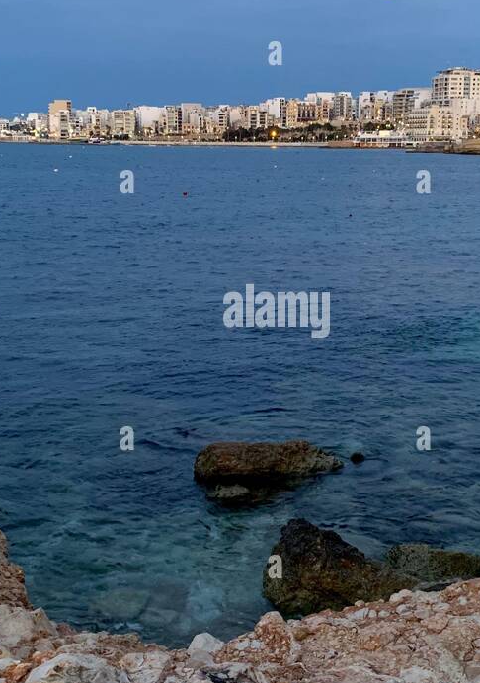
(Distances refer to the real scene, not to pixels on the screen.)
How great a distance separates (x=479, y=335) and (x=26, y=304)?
78.8 ft

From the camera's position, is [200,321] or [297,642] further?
[200,321]

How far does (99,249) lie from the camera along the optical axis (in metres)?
68.7

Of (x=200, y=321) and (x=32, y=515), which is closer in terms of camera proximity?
(x=32, y=515)

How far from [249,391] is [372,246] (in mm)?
42525

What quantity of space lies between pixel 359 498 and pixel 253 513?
291 centimetres

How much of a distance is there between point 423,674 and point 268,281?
4704 centimetres

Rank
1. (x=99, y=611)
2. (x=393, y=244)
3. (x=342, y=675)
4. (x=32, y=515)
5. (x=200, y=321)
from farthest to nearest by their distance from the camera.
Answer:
(x=393, y=244)
(x=200, y=321)
(x=32, y=515)
(x=99, y=611)
(x=342, y=675)

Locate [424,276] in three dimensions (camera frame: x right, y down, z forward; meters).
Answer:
(12.36, -4.32, 56.04)

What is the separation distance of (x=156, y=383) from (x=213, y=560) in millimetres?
13888

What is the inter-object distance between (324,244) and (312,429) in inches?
1830

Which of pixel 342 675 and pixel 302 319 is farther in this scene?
pixel 302 319

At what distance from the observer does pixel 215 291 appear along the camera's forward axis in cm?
5037

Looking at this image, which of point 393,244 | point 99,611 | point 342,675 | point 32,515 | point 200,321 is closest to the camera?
point 342,675

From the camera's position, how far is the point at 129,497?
22091 millimetres

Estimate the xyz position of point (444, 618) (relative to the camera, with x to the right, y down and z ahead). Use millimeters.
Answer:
(2081, 2812, 8410)

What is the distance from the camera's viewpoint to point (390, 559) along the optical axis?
18051 millimetres

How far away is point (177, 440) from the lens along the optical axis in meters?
26.0

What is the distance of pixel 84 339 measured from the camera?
1526 inches

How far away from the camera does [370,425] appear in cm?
2735

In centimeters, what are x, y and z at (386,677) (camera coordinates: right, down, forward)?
(130, 297, 734)

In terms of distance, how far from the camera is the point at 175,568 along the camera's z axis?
18427 mm

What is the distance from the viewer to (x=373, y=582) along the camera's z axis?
16.6 meters
